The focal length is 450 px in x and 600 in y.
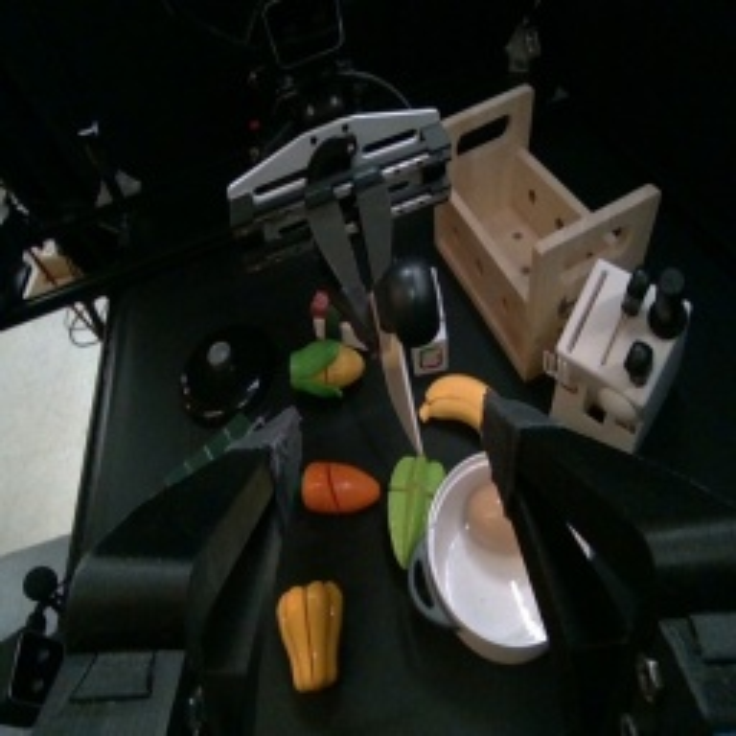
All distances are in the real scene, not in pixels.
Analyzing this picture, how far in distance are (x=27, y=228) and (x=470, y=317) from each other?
65.2 cm

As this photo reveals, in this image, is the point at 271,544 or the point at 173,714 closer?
the point at 173,714

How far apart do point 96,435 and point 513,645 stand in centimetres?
45.0

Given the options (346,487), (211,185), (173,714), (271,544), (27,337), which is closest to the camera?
(173,714)

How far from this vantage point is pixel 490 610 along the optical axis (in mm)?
345

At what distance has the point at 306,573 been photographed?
1.243 feet

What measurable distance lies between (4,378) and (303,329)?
128.7 centimetres

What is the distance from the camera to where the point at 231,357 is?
1.606 feet

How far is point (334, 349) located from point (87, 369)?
1.131 metres

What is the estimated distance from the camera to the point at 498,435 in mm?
132

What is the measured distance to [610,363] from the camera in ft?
1.073

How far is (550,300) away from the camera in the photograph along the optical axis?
408mm

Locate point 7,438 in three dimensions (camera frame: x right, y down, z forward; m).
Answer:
(-0.971, 0.146, 1.194)

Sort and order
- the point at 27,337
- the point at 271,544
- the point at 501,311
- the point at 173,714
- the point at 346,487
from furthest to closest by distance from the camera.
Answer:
the point at 27,337, the point at 501,311, the point at 346,487, the point at 271,544, the point at 173,714

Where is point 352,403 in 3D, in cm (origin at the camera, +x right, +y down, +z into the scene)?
(-1.9, 3.0, 46.8)

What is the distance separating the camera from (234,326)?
1.763 feet

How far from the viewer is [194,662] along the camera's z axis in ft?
0.239

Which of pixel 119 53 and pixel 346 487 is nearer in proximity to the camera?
pixel 346 487

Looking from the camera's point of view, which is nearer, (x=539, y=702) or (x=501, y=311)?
(x=539, y=702)

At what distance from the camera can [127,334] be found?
0.579 m

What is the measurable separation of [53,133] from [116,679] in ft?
2.575

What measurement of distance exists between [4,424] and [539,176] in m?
1.419

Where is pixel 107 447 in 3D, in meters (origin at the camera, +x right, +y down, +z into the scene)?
(-0.282, 0.066, 0.482)
